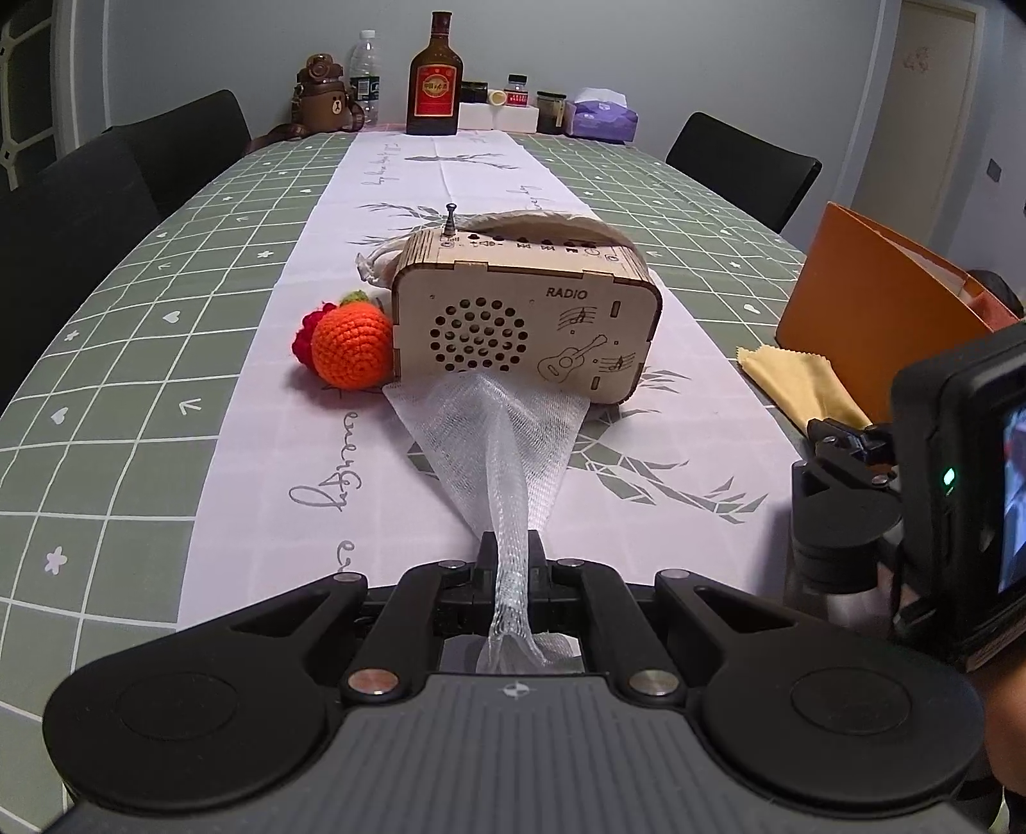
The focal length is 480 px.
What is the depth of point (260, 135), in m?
0.80
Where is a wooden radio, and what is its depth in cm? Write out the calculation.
Position in the image: (568, 314)
Edges: (516, 373), (533, 240)
Span in pixels = √((533 − 516)² + (373 − 240)²) = 134 px
True span ≈ 6.1 cm
Depth = focal length × true span ÷ span in pixels = 480 × 6.1 ÷ 134 = 21.9 cm
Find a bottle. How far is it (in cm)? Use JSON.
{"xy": [436, 70], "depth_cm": 68.1}
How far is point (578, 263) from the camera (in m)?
0.19
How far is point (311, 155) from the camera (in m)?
0.61
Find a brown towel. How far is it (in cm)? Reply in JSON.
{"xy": [803, 383], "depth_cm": 26.6}
